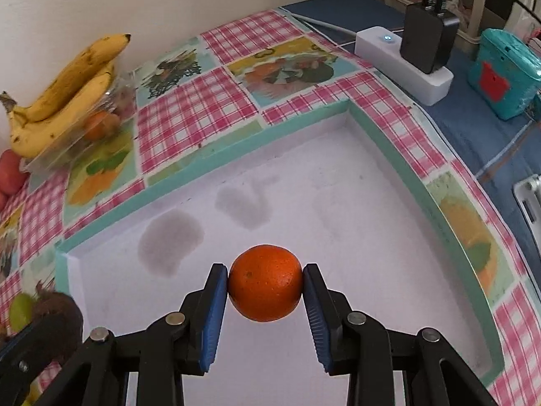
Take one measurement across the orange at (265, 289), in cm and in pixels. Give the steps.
True span: about 3.6 cm
Opposite edges: (265, 244), (265, 321)
Span in the image = 321 - 244 = 77 px
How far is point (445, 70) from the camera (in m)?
0.19
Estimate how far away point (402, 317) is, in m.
0.14
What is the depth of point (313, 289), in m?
0.10
